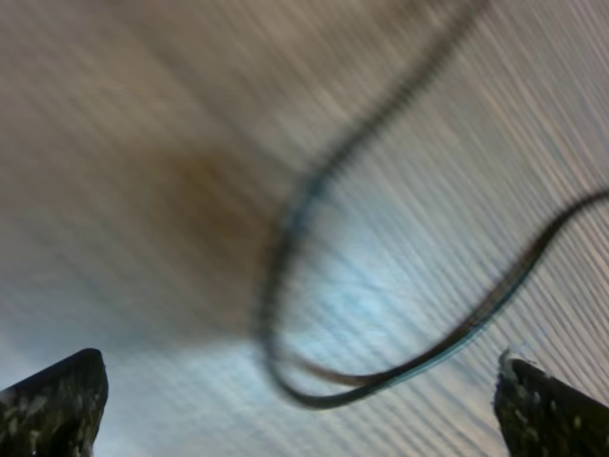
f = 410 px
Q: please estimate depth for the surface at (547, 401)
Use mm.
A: 76mm.
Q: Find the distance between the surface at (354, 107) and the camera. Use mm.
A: 166mm.
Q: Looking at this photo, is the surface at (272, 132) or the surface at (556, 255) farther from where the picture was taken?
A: The surface at (556, 255).
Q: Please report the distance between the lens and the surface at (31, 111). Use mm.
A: 139mm.
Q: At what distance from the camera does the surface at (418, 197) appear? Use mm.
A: 176mm.
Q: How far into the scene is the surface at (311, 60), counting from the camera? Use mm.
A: 159mm.
